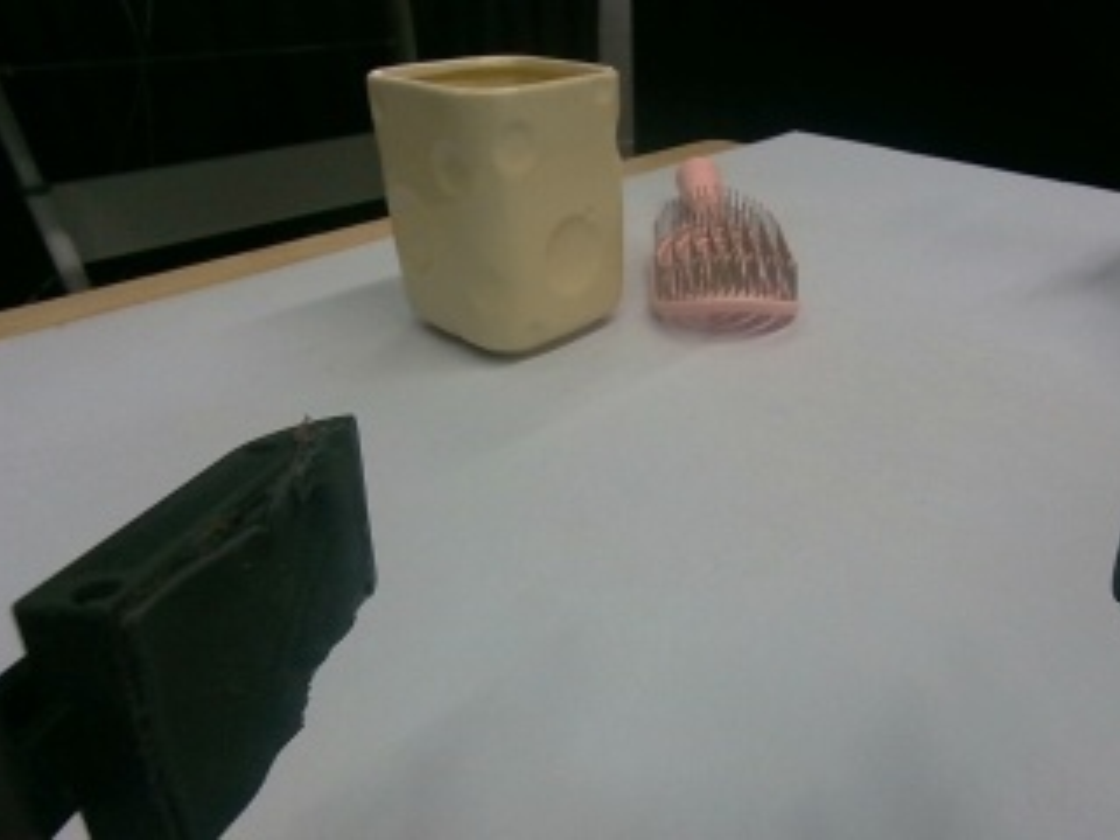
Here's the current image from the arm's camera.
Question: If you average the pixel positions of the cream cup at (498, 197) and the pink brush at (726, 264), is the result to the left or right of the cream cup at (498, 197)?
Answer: Right.

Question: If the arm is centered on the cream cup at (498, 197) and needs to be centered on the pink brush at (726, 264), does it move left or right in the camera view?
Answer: Right.

